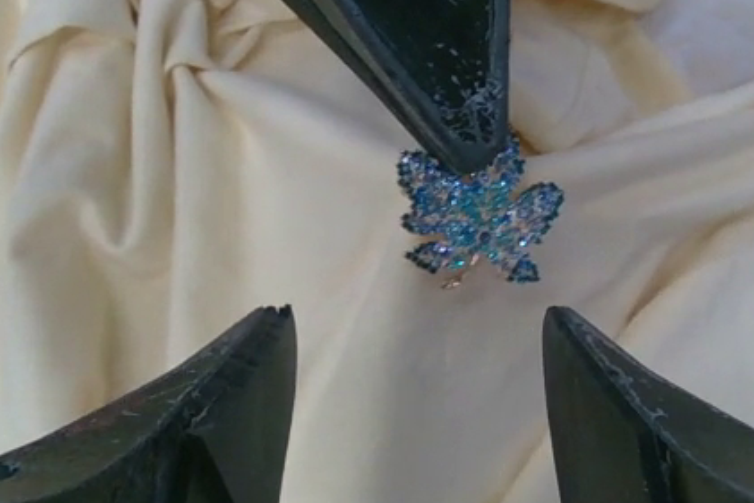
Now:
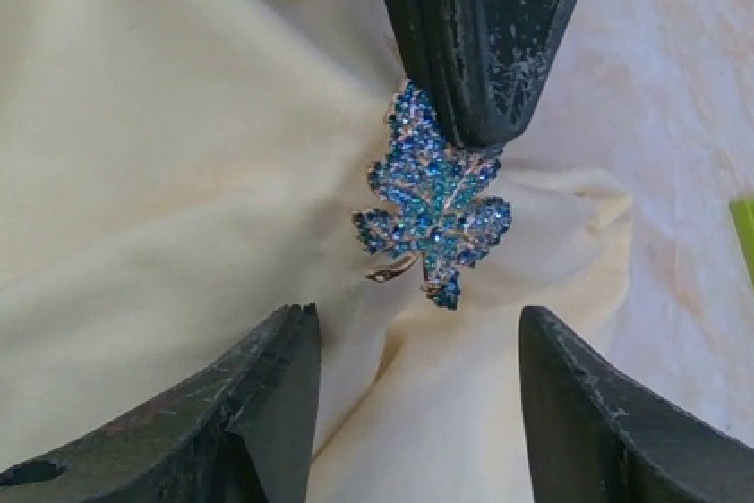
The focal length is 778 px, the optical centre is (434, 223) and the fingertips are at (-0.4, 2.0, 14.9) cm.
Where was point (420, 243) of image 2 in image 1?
[474, 250]
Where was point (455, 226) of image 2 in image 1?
[503, 223]
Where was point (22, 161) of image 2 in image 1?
[260, 282]
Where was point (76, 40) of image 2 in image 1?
[266, 195]
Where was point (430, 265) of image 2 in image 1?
[494, 259]
